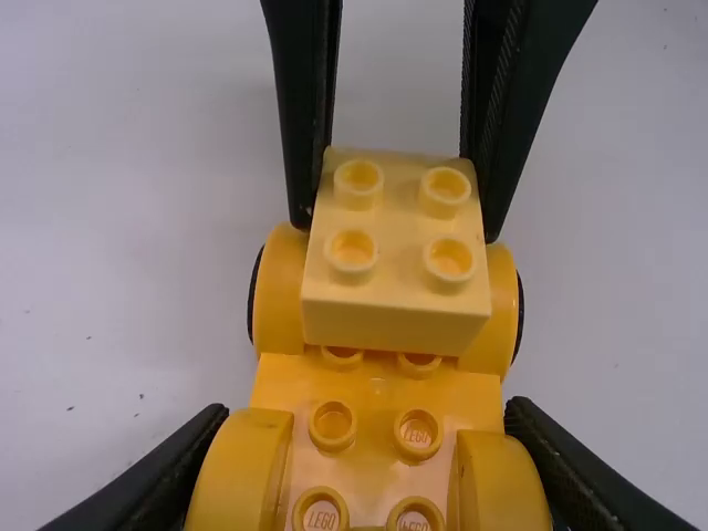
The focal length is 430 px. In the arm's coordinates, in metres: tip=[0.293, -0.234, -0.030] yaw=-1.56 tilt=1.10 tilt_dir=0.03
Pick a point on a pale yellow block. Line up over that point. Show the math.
Pale yellow block: at (396, 323)
Spot straight below the gripper: (365, 426)
Gap right in the image ≈ 0.006 m
Gap up in the image ≈ 0.008 m
Image right, in the arm's axes = (cos(yaw), sin(yaw)) = (cos(-1.56), sin(-1.56)) = (0.011, -1.000)
Image up, in the arm's axes = (-sin(yaw), cos(yaw)) = (1.000, 0.011)
Move = gap right × image right + gap up × image up = 0.006 × (0.011, -1.000) + 0.008 × (1.000, 0.011) = (0.008, -0.006) m
Goal = tip + move = (0.293, -0.234) + (0.008, -0.006) = (0.301, -0.240) m
Length of the move = √(0.008² + (-0.006)²) = 0.010 m
Already lined up (within 0.02 m)? 0.010 < 0.02, so yes
